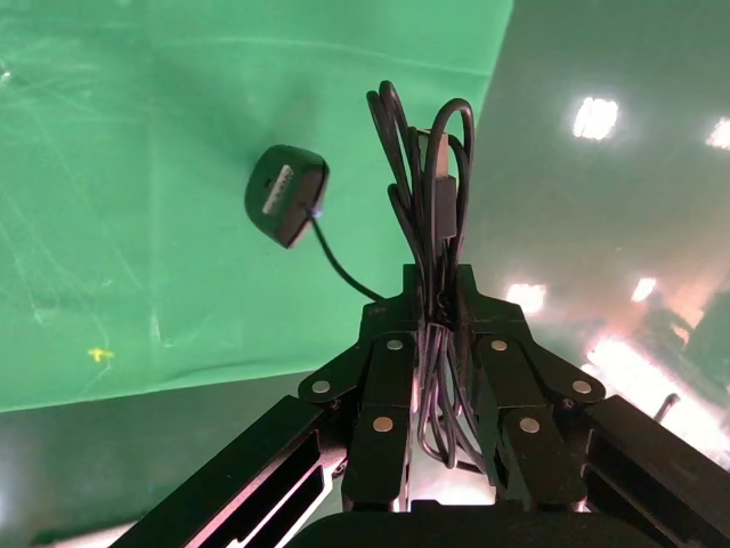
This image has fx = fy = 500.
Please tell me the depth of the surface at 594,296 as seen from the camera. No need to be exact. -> Estimated at 0.68 m.
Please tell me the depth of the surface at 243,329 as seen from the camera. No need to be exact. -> Estimated at 0.43 m.
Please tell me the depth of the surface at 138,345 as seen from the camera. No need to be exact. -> Estimated at 0.39 m.
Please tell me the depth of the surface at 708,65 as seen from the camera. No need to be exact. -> Estimated at 0.53 m.
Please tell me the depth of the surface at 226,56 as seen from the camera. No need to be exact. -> Estimated at 0.31 m.
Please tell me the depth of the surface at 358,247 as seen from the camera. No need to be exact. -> Estimated at 0.44 m.
